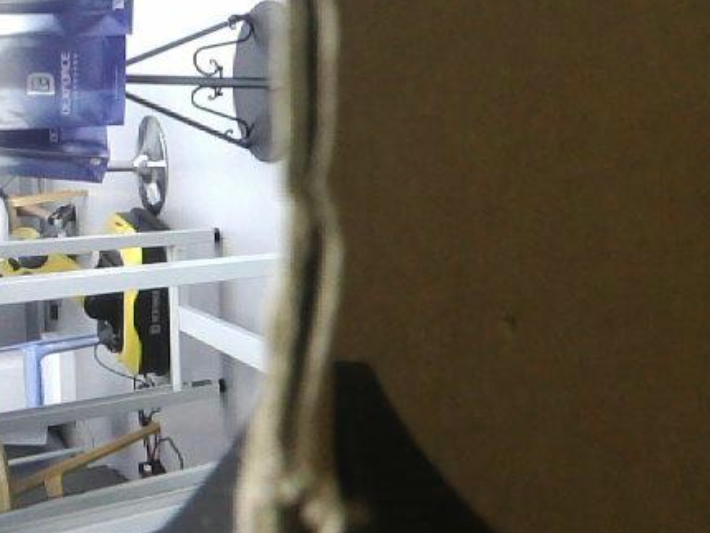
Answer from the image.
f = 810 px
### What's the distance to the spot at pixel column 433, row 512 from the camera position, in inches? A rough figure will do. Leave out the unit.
3

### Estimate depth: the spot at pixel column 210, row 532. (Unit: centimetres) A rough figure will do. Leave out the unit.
8

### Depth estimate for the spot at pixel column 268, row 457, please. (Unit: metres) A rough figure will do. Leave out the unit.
0.09

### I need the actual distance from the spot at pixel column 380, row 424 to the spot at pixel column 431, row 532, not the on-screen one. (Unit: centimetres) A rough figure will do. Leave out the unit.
2

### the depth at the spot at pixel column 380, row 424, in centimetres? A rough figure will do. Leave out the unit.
10

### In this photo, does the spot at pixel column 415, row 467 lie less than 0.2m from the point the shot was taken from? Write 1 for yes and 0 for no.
1

